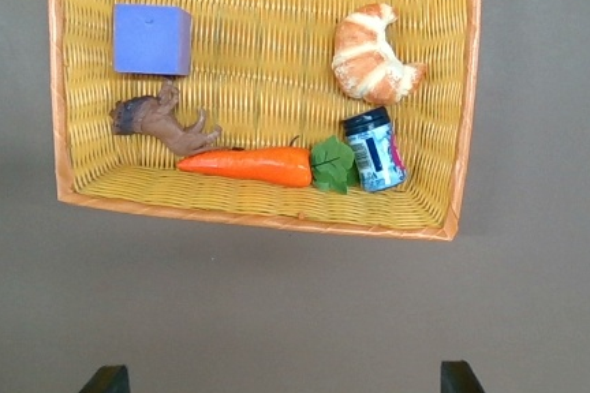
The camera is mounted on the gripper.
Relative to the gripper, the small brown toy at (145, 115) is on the left.
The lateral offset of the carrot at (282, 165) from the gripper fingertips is 27 mm to the left.
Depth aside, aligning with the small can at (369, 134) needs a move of 60 mm to the right and 61 mm up.
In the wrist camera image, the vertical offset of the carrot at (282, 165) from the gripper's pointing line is 29 mm up.
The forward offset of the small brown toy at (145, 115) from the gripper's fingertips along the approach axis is 382 mm.
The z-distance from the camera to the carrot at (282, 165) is 535 mm.
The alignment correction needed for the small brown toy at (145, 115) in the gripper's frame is 165 mm to the left and 80 mm up.
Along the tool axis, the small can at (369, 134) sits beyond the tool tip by 363 mm.
